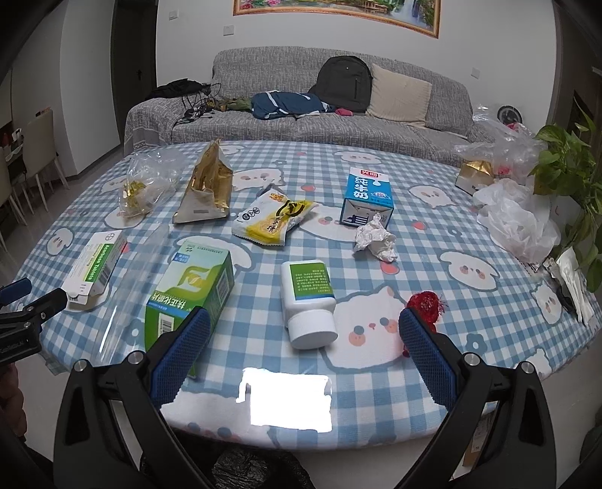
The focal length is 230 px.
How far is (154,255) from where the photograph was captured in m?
0.240

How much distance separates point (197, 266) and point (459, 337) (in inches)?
10.24

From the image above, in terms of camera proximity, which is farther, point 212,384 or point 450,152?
point 450,152

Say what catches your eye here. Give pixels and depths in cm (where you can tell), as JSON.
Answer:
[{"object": "green box", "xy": [192, 290], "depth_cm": 16.0}, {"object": "clear bag", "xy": [145, 186]}, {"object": "sofa", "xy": [301, 124], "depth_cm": 96.7}, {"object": "gold bag", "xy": [207, 188]}, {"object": "blue milk carton", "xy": [367, 198], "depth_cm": 28.6}, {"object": "red scrap", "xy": [427, 305], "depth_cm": 19.0}]

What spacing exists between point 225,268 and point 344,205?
0.556 ft

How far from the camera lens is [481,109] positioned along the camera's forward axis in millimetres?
294

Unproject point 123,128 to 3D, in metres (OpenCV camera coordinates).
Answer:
(-2.221, -1.416, 1.875)

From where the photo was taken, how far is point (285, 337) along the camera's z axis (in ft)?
0.617

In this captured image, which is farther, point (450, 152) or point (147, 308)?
point (450, 152)

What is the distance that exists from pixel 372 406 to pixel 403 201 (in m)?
0.330

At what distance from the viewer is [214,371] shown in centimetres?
15.8

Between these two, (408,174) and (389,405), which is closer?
(389,405)

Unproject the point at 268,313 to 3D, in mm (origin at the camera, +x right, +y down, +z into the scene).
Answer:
(-36, 63, 205)

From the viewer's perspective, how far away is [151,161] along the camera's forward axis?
28.8 centimetres

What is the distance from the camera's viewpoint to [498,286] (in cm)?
24.1

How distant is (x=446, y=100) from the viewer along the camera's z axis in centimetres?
123.2

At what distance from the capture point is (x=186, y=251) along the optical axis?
0.186 metres

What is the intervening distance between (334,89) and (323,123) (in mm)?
458
